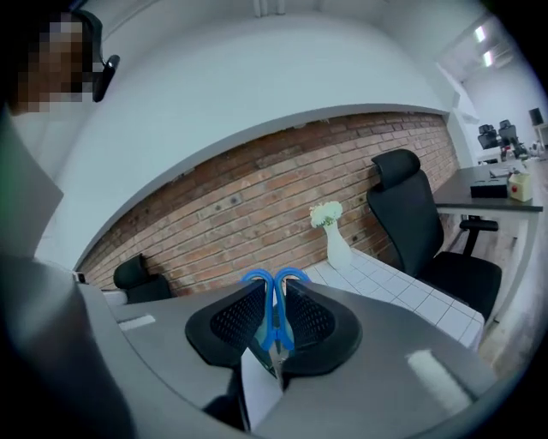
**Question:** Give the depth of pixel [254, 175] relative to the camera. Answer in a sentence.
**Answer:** In this image, the depth of pixel [254, 175] is roughly 58.2 cm.

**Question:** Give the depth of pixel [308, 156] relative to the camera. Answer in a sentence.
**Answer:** In this image, the depth of pixel [308, 156] is roughly 58.4 cm.

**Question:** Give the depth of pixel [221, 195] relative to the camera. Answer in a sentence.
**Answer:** In this image, the depth of pixel [221, 195] is roughly 58.2 cm.

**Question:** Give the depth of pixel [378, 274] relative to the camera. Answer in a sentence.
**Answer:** In this image, the depth of pixel [378, 274] is roughly 35.3 cm.

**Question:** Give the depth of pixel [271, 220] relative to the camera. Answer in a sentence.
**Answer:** In this image, the depth of pixel [271, 220] is roughly 59.5 cm.

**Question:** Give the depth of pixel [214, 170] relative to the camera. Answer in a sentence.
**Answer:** In this image, the depth of pixel [214, 170] is roughly 57.3 cm.

